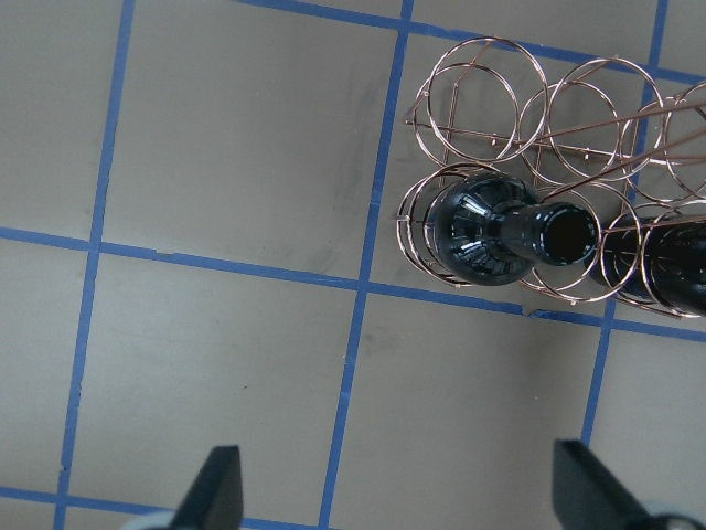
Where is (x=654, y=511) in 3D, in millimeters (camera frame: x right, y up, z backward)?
(296, -244, -503)

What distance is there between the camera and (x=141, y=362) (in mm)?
471

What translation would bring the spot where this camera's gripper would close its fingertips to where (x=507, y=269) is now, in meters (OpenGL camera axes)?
(0.080, 0.055, -0.148)

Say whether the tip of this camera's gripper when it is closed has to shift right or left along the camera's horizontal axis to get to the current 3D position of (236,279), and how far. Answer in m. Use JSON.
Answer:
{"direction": "left", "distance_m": 0.120}

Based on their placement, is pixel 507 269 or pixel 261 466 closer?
pixel 507 269

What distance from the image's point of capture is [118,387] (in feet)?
1.547

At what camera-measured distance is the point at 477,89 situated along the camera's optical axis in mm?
467

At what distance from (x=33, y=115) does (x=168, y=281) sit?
0.187 metres

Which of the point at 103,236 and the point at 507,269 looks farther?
the point at 103,236

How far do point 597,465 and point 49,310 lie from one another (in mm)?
477

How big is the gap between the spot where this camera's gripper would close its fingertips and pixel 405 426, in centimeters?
34.1

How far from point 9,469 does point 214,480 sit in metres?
0.473

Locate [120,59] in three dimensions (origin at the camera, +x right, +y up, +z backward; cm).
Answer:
(-20.7, 18.2, -45.1)

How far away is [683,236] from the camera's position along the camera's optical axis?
0.342 metres

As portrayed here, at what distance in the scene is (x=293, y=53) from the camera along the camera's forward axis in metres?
0.458

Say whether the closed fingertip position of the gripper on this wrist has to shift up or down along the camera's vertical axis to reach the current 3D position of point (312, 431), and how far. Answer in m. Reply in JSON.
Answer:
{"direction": "down", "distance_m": 0.098}

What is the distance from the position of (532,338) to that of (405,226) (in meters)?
0.161

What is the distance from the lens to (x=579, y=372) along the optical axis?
49.1cm

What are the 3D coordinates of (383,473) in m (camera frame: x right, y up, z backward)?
(0.027, -0.198, -0.488)

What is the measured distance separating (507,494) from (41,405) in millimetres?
446

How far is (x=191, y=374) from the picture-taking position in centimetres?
47.4

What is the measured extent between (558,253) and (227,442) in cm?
37.2

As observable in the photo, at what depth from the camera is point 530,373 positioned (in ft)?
1.602

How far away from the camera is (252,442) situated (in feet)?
1.576
